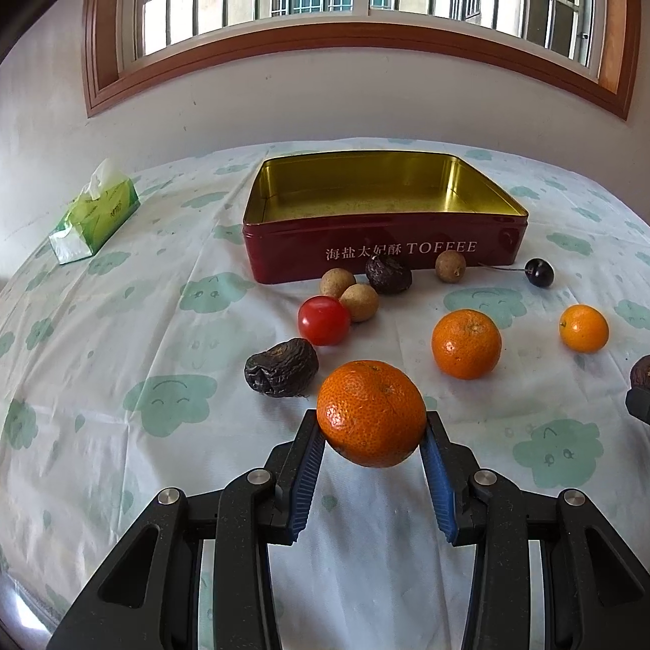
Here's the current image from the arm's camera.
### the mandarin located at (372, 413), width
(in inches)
1.5 in

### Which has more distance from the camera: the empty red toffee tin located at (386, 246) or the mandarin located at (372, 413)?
the empty red toffee tin

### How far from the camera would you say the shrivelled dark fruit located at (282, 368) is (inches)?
5.6 in

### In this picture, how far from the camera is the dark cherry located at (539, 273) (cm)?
22.8 cm

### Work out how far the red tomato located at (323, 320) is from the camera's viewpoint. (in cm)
17.3 cm

